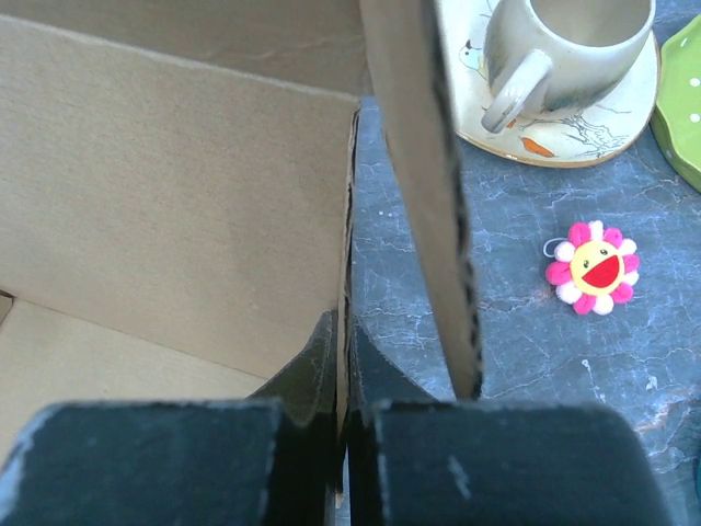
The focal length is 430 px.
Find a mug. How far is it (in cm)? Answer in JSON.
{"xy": [559, 55], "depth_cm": 26.4}
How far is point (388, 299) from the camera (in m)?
0.316
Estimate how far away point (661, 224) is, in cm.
33.4
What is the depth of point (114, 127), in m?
0.120
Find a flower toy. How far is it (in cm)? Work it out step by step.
Location: (595, 274)
Edge pixels: (557, 291), (633, 241)
Size in the image = sqrt((633 - 557)**2 + (291 - 241)**2) = 91 px
Real size ~ 6.8 cm
Depth = focal length * real size / size in the image = 430 * 6.8 / 91 = 32.1 cm
